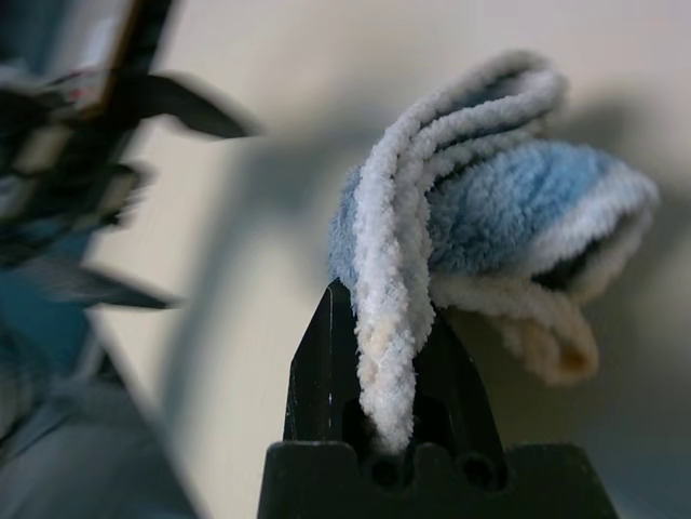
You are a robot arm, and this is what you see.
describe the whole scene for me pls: A black gripper at the bottom of the frame is holding a fluffy blue cloth with white edging, over a pale surface. Another dark gripper with pointed fingers is blurred at the left. Some grey fabric shows in the lower-left corner.
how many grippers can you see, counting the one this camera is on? There are two grippers in view.
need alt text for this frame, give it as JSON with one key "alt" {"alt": "Black robot gripper holding a fluffy blue cloth with white edging above a pale surface, with a second gripper blurred at left"}
Find the depth of pixel column 497, row 176. (Unit: centimetres) 11.2
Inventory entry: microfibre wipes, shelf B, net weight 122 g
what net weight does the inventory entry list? The entry lists a net weight of 122 g.
